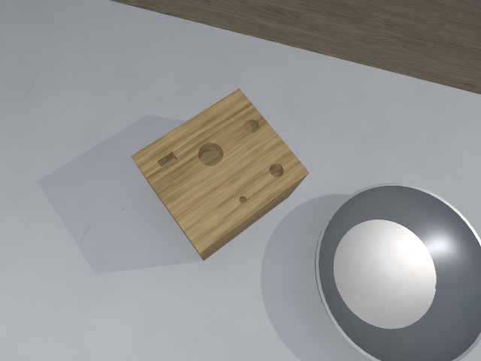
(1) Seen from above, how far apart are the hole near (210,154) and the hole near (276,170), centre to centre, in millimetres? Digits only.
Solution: 52
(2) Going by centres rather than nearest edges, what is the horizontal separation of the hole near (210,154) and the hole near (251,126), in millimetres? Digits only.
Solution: 40
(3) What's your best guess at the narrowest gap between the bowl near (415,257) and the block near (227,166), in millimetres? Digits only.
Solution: 36
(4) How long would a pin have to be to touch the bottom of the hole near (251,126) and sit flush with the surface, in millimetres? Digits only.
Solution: 5
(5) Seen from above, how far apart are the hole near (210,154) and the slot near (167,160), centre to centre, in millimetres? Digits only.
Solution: 33
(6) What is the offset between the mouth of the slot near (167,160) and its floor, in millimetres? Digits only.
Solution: 13
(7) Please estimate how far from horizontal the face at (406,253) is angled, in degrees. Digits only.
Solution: 0
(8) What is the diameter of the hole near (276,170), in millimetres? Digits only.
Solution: 11
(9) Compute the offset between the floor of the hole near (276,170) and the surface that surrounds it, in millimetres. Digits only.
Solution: 16
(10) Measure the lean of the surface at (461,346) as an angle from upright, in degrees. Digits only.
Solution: 17
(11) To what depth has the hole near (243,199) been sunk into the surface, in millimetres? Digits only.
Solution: 7
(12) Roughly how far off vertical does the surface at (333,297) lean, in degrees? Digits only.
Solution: 44
